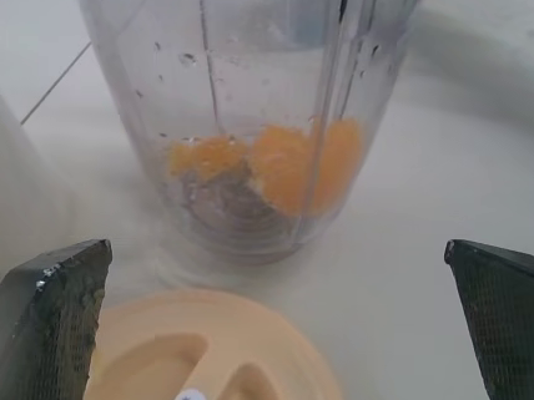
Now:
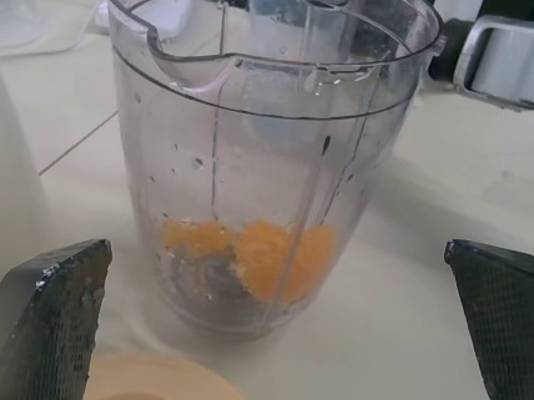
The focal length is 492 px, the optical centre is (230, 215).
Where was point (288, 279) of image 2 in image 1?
[315, 185]
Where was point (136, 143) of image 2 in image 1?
[111, 53]
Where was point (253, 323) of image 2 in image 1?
[283, 239]
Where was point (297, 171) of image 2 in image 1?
[311, 51]
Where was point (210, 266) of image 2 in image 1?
[225, 185]
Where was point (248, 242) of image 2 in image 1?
[264, 149]
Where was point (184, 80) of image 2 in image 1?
out of view
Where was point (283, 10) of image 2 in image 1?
out of view
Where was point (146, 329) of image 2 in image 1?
[169, 265]
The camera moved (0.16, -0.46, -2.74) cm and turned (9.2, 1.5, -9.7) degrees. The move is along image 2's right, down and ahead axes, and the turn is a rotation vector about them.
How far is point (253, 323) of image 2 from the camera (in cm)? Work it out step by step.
In image 1: (283, 239)
Lens distortion: small
Corrected for the turn = (283, 239) rotated by (-9.2, -1.5, 9.7) degrees = (259, 327)
Disparity in x = 259 − 253 = 6 px, too small to triangulate
Depth ≈ 26.1 cm
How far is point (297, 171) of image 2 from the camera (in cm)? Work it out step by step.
In image 1: (311, 51)
Lens distortion: small
Corrected for the turn = (311, 51) rotated by (-9.2, -1.5, 9.7) degrees = (314, 149)
Disparity in y = 149 − 171 = -22 px
Pixels from centre = 149 − 215 = -66 px
Depth = (focal length × move down − pixels from centre × move ahead) ÷ disparity = (492 × (-0.46) − (-66) × (-2.74)) ÷ (-22) = (-226.32 − 180.84) ÷ (-22) = -407.16 ÷ (-22) = 18.5 cm
